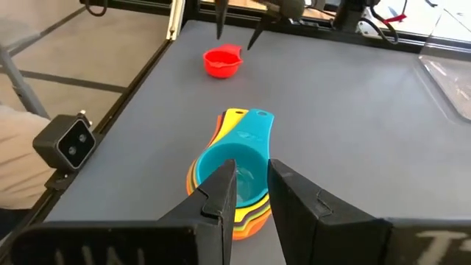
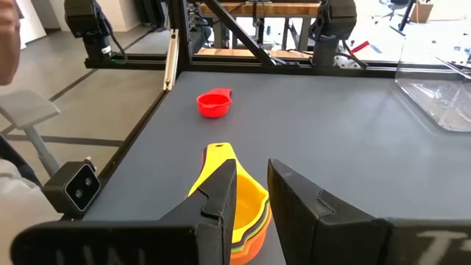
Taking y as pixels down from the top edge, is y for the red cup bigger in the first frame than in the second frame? no
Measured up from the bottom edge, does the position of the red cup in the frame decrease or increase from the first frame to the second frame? decrease
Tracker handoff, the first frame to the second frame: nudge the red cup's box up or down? down
